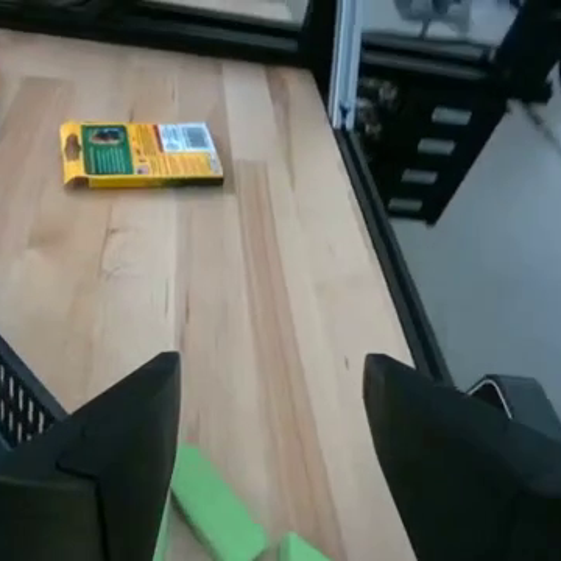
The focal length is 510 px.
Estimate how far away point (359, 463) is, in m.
0.249
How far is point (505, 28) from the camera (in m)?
0.597
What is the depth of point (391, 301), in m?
0.326
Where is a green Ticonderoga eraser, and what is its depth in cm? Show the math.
Location: (228, 530)
Endpoints: (190, 524), (231, 490)
Span in pixels = sqrt((231 - 190)^2 + (524 - 490)^2) = 53 px
Physical span ≈ 2.2 cm
Depth = focal length * physical span / span in pixels = 510 * 2.2 / 53 = 21.2 cm
